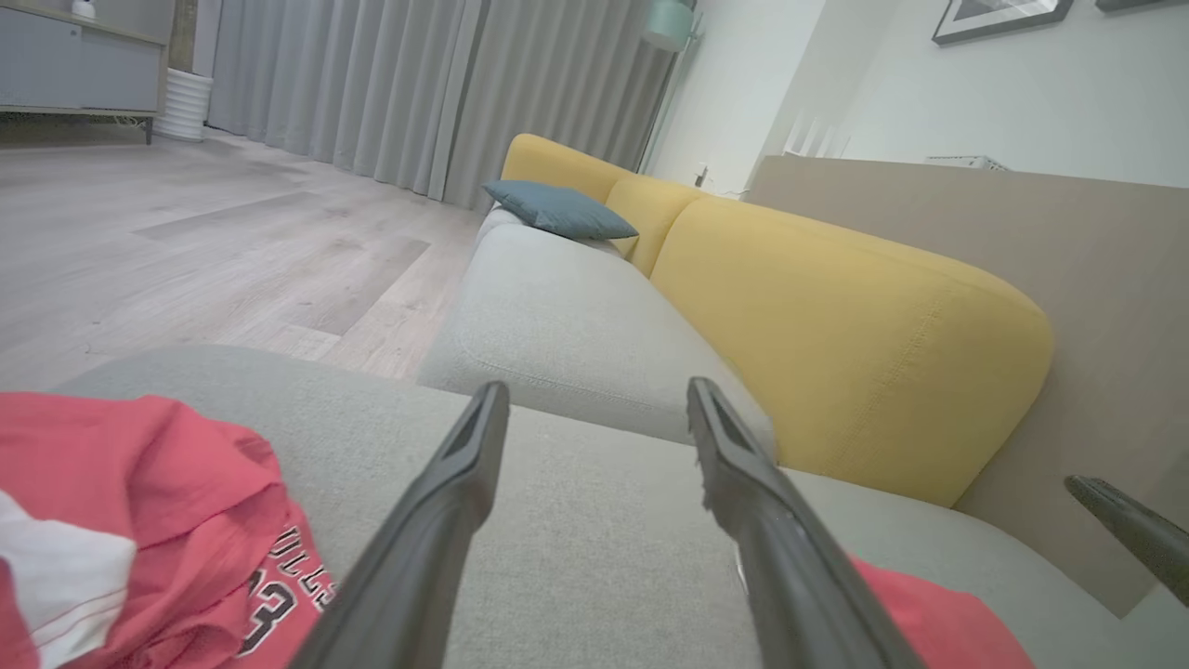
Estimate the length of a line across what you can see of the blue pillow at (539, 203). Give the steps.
Actual size ≈ 63.3 cm
Edge pixels: (484, 185), (635, 235)
Apparent size = √((635 − 484)² + (235 − 185)²) = 159 px
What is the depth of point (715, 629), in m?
0.273
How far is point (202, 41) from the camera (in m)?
2.723
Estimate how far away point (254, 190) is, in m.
2.073
